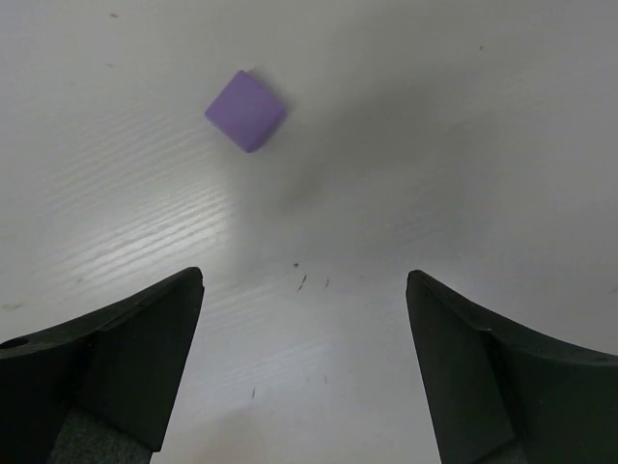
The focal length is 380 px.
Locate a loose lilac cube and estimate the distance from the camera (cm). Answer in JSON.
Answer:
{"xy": [244, 109], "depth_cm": 18.9}

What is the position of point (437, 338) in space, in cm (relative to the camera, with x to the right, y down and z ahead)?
(3.5, 3.2, 11.0)

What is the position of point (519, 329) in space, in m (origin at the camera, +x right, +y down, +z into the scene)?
(0.047, 0.024, 0.089)

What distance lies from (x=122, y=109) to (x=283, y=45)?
3.63 inches

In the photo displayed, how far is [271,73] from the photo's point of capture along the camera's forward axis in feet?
0.660

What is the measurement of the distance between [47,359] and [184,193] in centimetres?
15.4

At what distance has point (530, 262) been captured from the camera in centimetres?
23.0

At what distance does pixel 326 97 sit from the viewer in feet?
0.672

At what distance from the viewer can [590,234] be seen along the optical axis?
0.229 metres

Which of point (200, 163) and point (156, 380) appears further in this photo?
point (200, 163)

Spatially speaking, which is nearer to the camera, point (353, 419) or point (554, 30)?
point (554, 30)

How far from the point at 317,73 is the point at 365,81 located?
0.087 ft

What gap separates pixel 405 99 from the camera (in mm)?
207

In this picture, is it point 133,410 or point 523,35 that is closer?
point 133,410

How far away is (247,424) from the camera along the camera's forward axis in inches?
9.60

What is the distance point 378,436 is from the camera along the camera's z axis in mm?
251

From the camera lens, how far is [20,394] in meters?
0.060

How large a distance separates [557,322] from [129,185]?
0.895 ft
